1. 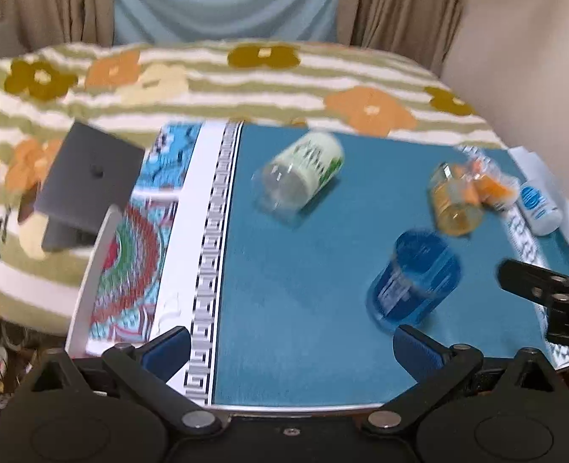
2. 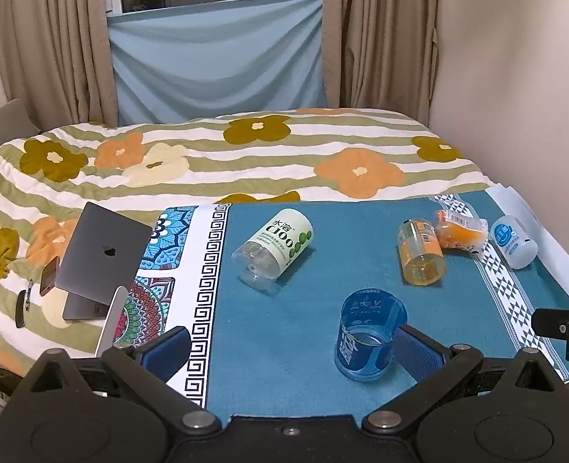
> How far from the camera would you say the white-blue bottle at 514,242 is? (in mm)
394 millimeters
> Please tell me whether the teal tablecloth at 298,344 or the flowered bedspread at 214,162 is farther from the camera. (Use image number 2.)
the flowered bedspread
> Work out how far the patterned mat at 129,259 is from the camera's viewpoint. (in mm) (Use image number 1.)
307 millimeters
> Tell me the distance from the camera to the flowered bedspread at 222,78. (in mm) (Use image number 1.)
930 millimeters
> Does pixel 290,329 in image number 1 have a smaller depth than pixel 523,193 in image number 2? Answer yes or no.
yes
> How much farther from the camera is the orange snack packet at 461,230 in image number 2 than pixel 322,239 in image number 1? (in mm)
68 millimeters
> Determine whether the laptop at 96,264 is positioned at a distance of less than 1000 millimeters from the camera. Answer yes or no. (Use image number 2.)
yes
